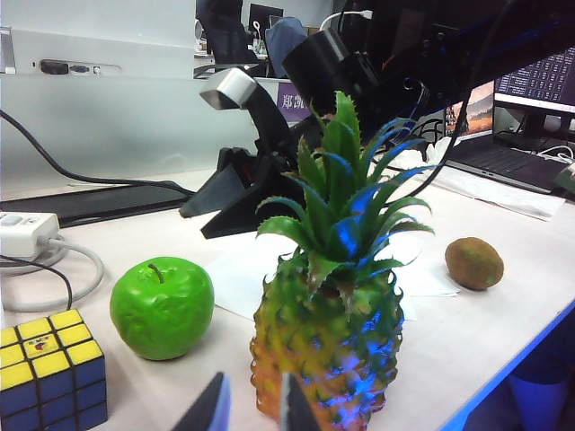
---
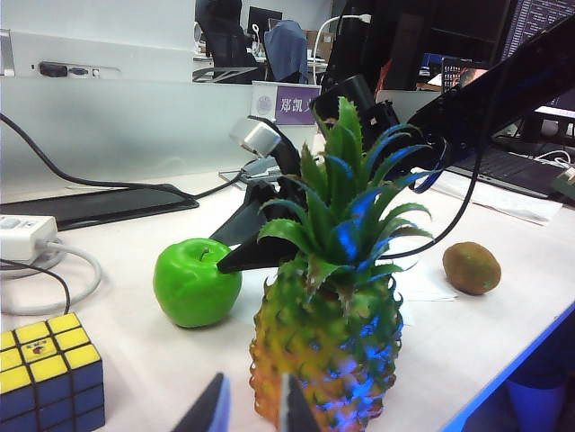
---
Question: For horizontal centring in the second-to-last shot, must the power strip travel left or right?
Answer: Right.

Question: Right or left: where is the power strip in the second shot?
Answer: Left.

